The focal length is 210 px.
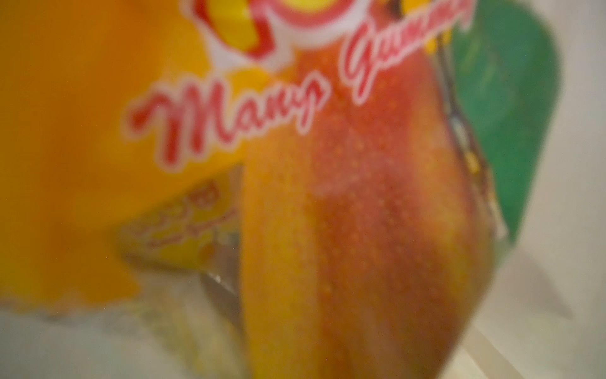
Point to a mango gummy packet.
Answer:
(327, 213)

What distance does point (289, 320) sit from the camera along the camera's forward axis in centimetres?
12.7

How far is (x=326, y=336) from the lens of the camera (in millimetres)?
128

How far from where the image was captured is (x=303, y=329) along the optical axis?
0.075 meters

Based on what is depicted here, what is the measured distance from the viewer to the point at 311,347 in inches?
2.64

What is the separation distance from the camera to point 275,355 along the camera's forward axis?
4.97 inches

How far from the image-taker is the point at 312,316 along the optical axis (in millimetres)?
128

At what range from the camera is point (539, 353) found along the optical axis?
19.9cm
